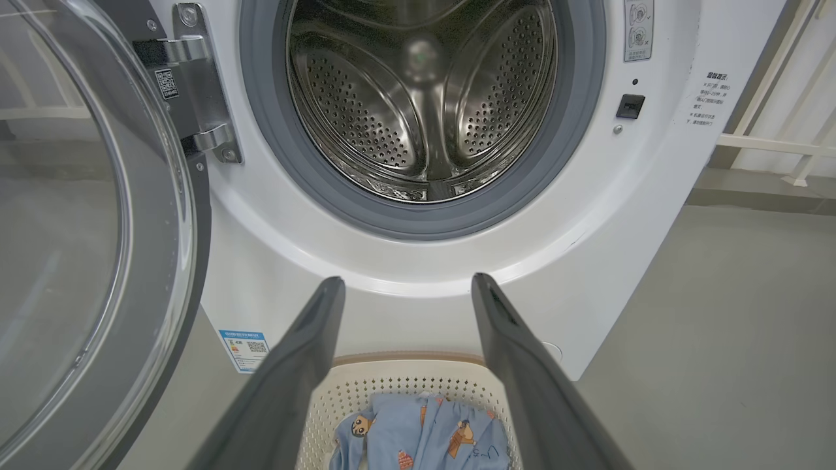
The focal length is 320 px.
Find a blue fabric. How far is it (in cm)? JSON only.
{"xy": [457, 441], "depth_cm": 37.6}
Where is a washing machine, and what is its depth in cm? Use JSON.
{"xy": [262, 145], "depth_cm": 31.8}
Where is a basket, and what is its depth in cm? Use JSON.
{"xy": [457, 379], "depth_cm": 45.2}
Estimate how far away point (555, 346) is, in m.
0.479
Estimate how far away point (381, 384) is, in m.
0.453
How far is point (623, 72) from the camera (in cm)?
28.2
